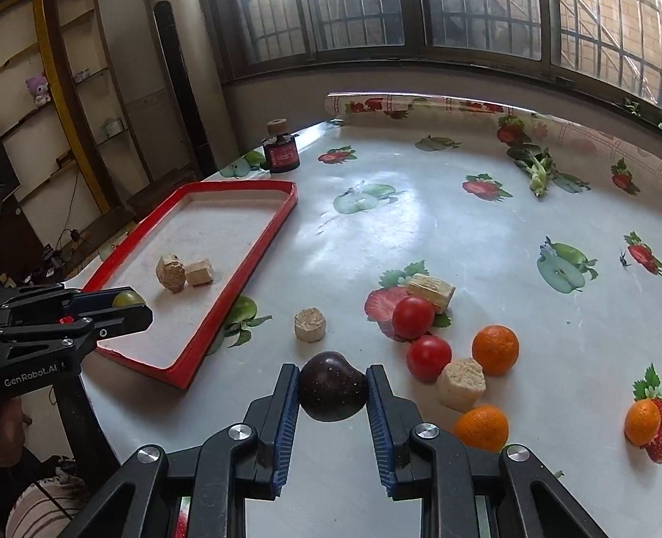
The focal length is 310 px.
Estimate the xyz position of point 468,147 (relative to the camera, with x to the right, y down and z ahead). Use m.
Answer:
(0.264, -0.239, 0.522)

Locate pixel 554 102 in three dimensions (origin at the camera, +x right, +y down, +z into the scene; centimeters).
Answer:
(89.5, -70.0, 86.6)

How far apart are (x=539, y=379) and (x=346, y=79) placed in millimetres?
1640

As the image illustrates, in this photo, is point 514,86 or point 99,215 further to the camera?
point 99,215

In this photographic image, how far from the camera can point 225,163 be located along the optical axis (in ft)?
6.605

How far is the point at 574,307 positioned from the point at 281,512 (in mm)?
297

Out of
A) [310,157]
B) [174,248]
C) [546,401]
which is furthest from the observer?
[310,157]

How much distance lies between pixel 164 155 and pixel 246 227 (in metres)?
2.020

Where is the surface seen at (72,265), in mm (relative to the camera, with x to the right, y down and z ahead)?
(-1483, -58, 1312)

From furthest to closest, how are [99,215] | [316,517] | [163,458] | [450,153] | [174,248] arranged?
[99,215]
[450,153]
[174,248]
[316,517]
[163,458]

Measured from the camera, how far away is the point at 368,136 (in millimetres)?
608

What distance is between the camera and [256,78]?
5.625 ft

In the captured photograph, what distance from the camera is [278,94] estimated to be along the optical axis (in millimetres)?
1713

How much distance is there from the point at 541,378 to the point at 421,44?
1.565 metres

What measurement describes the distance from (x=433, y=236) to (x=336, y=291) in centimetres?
12.7

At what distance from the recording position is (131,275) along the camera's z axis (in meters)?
0.340

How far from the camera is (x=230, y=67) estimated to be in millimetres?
1768

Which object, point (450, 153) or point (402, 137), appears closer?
point (450, 153)

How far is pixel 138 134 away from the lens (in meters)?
1.668

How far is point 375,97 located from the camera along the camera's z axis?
22.83 inches

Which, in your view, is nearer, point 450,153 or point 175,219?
point 175,219

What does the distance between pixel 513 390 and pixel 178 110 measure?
2185 millimetres

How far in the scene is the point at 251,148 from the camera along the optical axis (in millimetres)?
2170
